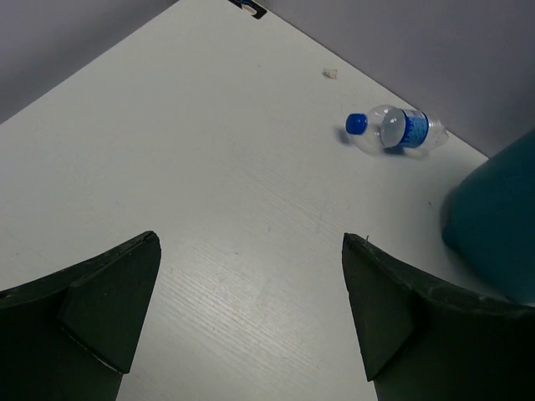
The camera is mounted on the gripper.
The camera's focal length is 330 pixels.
Question: how far do I still have to push forward to be even with the blue label
A. 539 mm
B. 305 mm
C. 172 mm
D. 97 mm
Answer: B

Question: Side of the blue label with respect to the end effector: left or right?
A. right
B. left
Answer: A

